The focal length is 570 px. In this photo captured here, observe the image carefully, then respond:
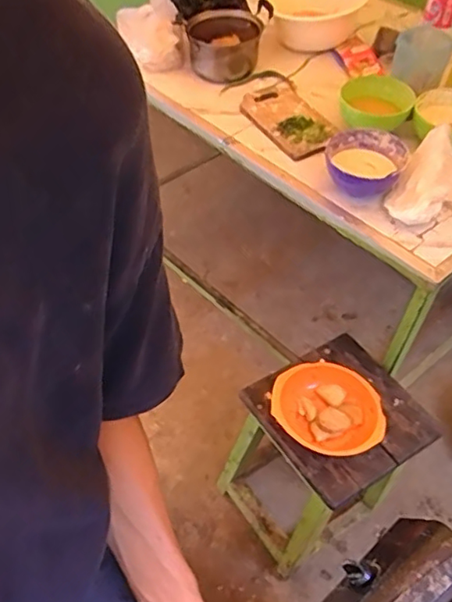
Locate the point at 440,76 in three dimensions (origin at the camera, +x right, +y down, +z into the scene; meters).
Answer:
(0.443, -0.461, 1.272)

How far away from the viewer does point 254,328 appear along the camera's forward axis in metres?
1.582

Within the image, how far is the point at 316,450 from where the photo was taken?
102.1cm

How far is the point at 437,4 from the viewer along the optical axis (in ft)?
4.352

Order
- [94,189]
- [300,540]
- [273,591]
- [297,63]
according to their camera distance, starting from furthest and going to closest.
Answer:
[297,63]
[273,591]
[300,540]
[94,189]

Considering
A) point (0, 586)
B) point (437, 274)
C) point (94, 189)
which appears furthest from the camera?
point (437, 274)

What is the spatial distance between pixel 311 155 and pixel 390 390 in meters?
0.500

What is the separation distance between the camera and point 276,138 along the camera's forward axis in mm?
1248

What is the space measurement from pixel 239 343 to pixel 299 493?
53.3 centimetres

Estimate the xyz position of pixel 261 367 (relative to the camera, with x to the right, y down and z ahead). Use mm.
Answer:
(104, 199, 1665)

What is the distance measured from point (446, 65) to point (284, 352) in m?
0.722

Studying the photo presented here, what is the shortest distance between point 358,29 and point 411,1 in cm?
23.8

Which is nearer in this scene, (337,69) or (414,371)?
(337,69)

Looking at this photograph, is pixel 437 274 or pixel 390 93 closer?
pixel 437 274

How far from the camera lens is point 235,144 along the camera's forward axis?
4.065 feet

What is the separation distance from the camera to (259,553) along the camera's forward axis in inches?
53.75

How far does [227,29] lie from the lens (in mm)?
1428

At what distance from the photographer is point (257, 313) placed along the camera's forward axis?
1.946 m

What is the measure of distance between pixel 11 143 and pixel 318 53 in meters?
1.410

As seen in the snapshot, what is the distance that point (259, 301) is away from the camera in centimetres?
195.2

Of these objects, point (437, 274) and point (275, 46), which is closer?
point (437, 274)

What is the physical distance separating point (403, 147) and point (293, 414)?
54.3 cm

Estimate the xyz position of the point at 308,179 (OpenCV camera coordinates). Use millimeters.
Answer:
(161, -233, 1162)
